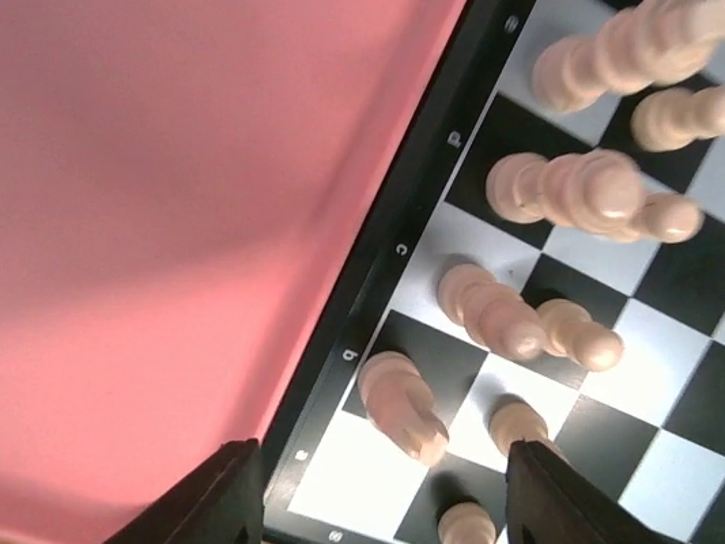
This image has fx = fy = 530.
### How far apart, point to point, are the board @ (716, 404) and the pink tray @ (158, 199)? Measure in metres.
about 0.176 m

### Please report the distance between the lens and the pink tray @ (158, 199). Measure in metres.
about 0.144 m

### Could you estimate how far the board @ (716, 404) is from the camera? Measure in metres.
about 0.159 m

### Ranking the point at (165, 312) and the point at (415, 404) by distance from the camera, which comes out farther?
the point at (165, 312)

